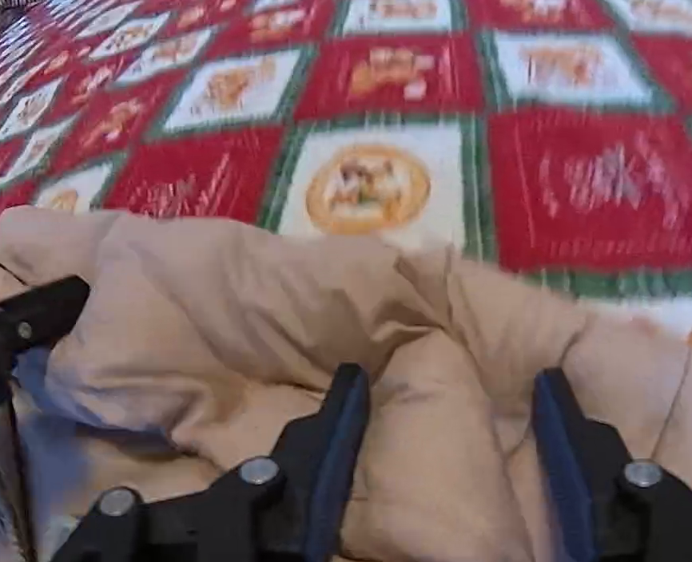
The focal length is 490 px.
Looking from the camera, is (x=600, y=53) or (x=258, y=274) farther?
(x=600, y=53)

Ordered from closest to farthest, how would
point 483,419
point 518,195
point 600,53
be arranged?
point 483,419 → point 518,195 → point 600,53

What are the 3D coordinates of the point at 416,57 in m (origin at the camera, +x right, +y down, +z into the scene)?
(0.036, -0.126, 0.253)

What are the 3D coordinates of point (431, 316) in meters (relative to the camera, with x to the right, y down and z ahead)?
(0.021, 0.009, 0.119)

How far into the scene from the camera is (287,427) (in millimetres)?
93

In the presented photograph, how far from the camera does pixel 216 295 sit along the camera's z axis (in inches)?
4.90

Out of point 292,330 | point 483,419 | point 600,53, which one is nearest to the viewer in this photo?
point 483,419

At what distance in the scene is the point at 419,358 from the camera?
0.366 ft

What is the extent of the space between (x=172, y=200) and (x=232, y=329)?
0.400ft

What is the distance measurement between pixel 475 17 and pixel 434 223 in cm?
18.9

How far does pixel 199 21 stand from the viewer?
396 mm

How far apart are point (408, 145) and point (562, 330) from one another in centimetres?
12.1

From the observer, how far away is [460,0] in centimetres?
30.1

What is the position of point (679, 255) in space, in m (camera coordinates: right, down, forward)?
(0.115, -0.008, 0.141)

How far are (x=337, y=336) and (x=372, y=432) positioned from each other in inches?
1.04

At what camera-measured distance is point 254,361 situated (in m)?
0.123

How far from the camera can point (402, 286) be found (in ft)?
0.391

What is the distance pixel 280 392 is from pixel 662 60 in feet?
0.855

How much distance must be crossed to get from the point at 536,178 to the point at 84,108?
1.141 feet

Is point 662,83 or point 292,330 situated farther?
point 662,83

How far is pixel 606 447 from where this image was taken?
0.076 metres

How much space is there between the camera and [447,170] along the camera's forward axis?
19.2 centimetres
